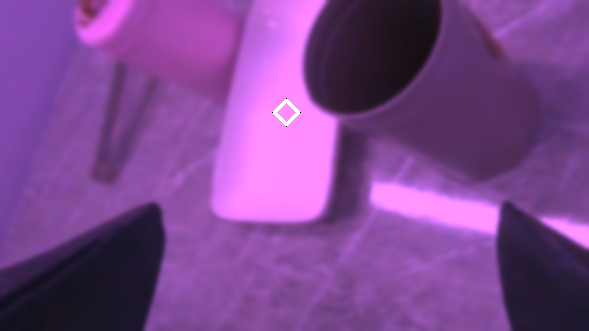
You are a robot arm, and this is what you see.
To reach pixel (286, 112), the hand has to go left.
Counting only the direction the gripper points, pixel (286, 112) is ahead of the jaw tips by 31.9 cm.
